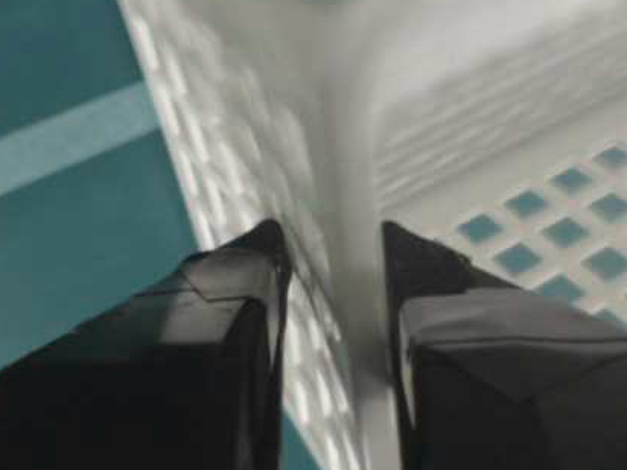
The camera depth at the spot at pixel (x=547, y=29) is 0.250 meters.
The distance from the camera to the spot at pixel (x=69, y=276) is 0.226 meters.
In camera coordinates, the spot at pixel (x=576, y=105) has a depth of 0.274 meters.
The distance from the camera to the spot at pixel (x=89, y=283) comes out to 0.229 meters.
